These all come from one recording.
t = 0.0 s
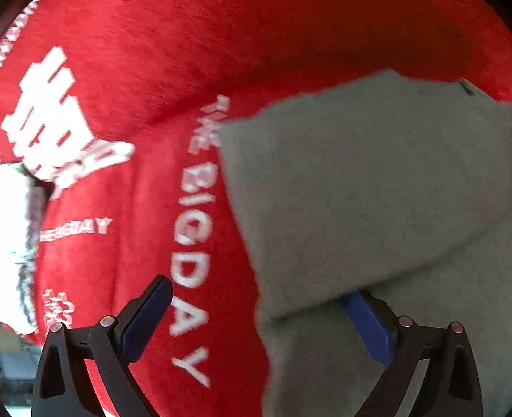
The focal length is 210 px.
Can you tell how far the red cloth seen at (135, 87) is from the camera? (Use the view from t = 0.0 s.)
179 millimeters.

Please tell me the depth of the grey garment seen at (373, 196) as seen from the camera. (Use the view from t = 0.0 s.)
116 millimeters.

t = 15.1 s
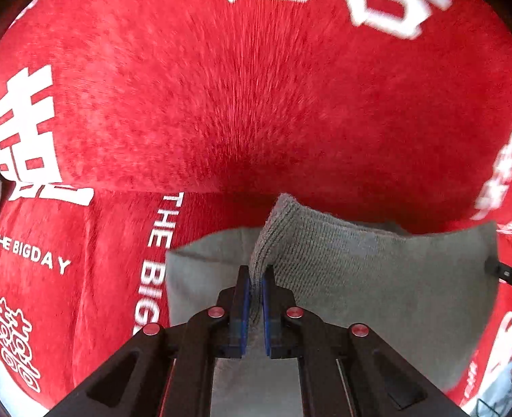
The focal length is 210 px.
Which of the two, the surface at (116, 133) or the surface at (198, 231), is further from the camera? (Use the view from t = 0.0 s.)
The surface at (116, 133).

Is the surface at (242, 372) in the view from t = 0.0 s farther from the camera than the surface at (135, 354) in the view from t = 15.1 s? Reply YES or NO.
YES.

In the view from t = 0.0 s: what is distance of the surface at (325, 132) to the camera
146 millimeters.

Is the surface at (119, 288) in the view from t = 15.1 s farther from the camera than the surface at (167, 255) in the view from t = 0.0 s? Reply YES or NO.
YES.

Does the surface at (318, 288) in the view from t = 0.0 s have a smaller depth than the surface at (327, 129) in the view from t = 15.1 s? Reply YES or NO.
YES.

